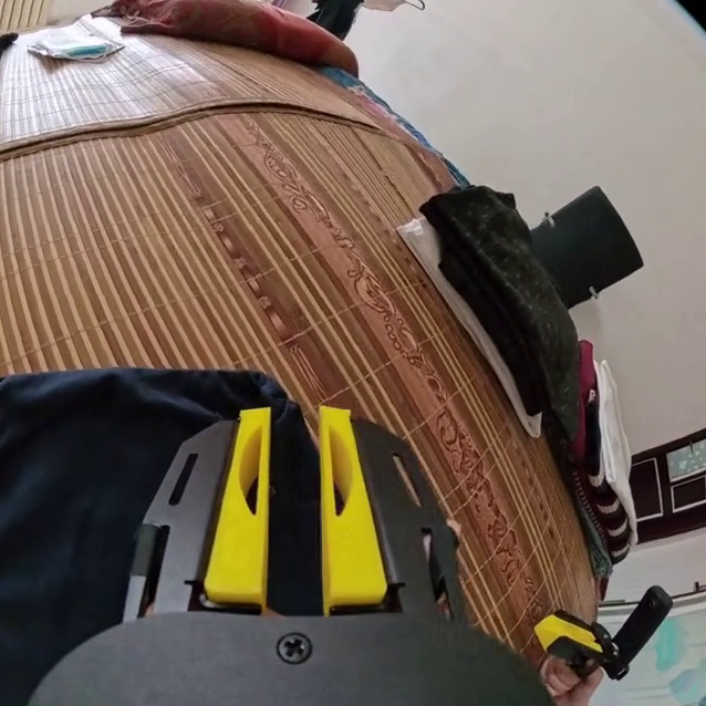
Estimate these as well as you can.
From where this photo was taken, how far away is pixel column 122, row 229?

22.2 centimetres

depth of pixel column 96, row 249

20.1 centimetres

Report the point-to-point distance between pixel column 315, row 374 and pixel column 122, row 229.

22.4 centimetres

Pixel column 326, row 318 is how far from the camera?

30.0 centimetres

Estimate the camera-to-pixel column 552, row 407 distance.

35.9 centimetres

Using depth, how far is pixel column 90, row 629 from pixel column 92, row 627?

0.2 centimetres

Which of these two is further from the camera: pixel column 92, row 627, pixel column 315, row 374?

pixel column 315, row 374

